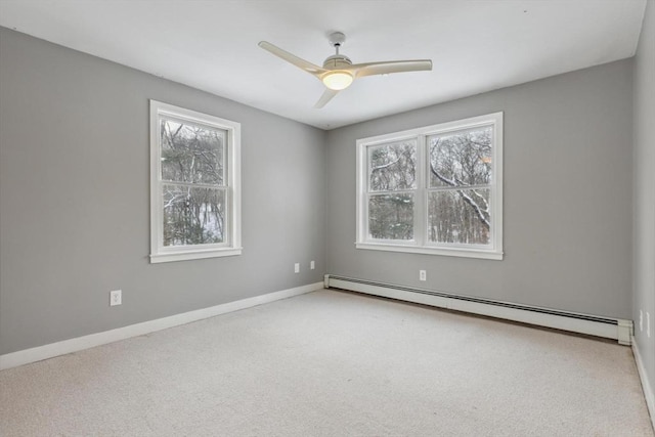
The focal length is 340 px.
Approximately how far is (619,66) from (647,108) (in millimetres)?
1151

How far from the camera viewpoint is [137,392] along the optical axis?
7.04 feet

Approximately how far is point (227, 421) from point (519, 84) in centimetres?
391

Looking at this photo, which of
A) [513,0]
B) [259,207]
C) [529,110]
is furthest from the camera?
[259,207]

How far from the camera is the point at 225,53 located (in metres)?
2.92

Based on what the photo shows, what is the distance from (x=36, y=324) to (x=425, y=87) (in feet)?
13.3

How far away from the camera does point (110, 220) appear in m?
3.03

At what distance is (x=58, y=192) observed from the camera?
2736mm

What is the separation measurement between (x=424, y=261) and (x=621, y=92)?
2489mm

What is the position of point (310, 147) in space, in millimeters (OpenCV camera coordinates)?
(-250, -1047, 5109)

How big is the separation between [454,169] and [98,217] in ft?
12.2

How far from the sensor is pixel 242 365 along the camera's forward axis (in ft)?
8.30

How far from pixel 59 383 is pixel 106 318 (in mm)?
783

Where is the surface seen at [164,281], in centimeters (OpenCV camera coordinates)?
(-162, 63, 343)

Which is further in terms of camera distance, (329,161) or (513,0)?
(329,161)

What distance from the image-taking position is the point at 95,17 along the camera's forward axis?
2410 millimetres

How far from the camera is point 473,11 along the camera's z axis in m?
2.34

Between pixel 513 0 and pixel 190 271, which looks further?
pixel 190 271

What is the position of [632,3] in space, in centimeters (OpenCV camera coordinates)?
(199, -140, 224)

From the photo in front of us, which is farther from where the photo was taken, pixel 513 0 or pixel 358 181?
pixel 358 181

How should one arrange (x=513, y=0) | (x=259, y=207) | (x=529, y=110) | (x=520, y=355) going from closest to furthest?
(x=513, y=0)
(x=520, y=355)
(x=529, y=110)
(x=259, y=207)

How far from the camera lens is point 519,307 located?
11.6 ft

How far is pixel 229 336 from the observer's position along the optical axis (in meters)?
3.16
